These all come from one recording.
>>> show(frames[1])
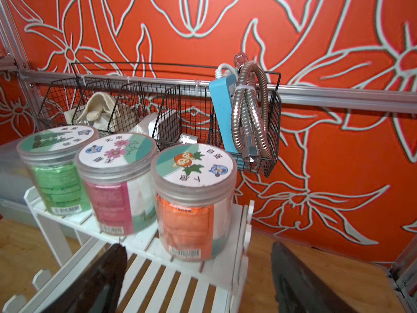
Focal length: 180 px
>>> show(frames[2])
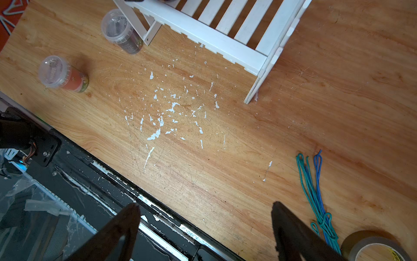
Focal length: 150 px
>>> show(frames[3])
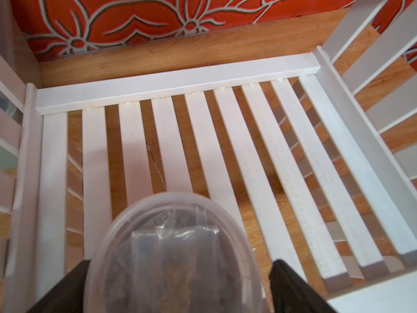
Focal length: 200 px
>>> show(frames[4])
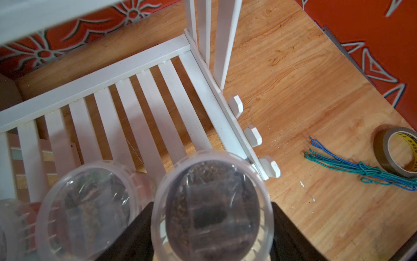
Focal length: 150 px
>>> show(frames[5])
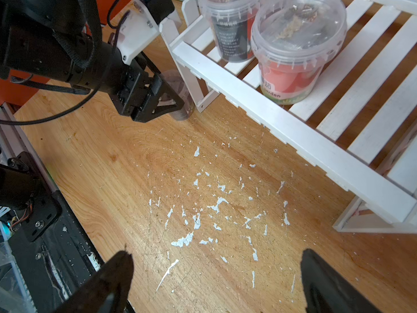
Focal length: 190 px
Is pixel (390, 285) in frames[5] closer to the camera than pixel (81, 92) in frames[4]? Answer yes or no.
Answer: no
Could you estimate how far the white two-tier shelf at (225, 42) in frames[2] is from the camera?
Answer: 197 millimetres
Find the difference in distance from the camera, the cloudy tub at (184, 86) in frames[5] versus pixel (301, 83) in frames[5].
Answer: 168 millimetres
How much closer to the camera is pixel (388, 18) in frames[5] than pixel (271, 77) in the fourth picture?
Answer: 161 millimetres
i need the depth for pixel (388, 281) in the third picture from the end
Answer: 153 millimetres
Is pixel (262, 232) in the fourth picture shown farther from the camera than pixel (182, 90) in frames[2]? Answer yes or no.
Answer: no
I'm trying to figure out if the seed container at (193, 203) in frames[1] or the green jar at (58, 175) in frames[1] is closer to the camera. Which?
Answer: the seed container
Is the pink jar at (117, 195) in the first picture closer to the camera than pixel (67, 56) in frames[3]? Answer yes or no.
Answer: yes
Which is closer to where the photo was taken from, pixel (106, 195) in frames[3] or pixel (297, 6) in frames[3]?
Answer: pixel (106, 195) in frames[3]
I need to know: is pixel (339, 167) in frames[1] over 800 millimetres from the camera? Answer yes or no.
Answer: no
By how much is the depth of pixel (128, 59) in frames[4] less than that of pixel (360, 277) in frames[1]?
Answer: 269 millimetres
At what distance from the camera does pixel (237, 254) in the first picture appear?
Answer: 190 millimetres
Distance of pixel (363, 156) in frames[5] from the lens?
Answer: 158 millimetres
